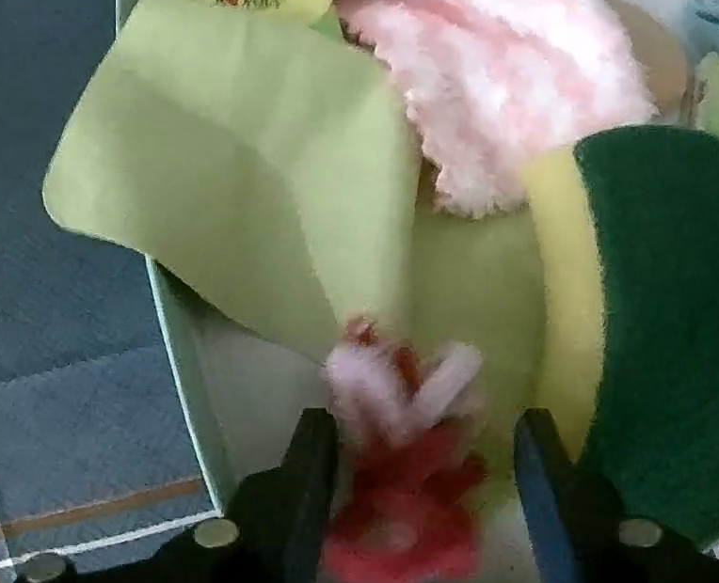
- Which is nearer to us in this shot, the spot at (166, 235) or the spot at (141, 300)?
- the spot at (166, 235)
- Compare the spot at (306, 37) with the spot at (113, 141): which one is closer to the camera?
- the spot at (113, 141)
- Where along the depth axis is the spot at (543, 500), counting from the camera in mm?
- 93 mm
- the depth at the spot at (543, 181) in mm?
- 127 mm
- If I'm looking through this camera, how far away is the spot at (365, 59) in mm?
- 140 mm
